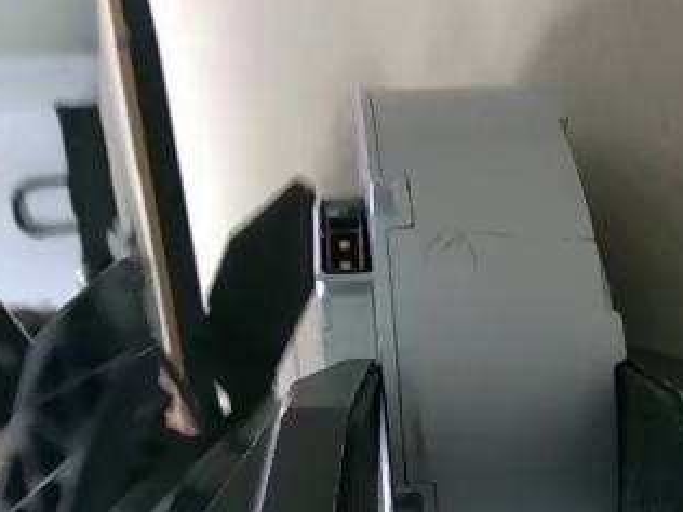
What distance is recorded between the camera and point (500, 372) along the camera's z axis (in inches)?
3.54

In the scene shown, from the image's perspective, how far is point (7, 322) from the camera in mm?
252

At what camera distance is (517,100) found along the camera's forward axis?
11.1 centimetres

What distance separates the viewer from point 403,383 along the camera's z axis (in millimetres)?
89

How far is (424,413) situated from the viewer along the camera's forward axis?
0.089 meters

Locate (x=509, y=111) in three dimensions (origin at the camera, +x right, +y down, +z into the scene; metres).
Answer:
(0.021, -0.018, 0.108)

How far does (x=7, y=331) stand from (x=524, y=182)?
19.4cm

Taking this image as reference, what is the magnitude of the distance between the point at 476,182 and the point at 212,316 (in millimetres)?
140

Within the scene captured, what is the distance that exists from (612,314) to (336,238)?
0.035 meters

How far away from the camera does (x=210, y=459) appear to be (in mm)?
220

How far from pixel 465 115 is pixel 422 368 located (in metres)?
0.036

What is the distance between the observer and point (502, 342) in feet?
0.296

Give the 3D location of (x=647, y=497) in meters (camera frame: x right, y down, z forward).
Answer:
(0.030, 0.024, 0.081)

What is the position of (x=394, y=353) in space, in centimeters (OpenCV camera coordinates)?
(0.6, 1.0, 8.9)

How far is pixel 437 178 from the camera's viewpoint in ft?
0.328

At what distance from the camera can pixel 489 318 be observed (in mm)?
91
